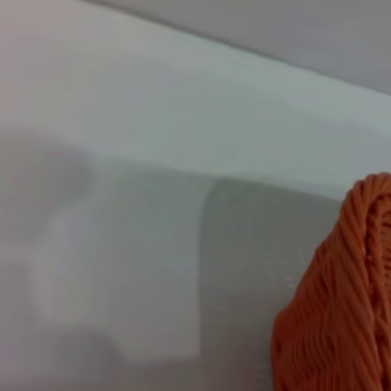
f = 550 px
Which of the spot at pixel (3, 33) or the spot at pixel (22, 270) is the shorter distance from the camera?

the spot at pixel (22, 270)

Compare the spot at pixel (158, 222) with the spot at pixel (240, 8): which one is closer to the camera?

the spot at pixel (158, 222)

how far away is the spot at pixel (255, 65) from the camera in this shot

~375mm

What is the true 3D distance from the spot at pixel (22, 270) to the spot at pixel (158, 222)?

~73mm

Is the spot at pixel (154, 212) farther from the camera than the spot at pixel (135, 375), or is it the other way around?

the spot at pixel (154, 212)

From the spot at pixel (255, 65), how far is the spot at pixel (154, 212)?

~141mm

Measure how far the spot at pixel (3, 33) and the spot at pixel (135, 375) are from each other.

~187mm

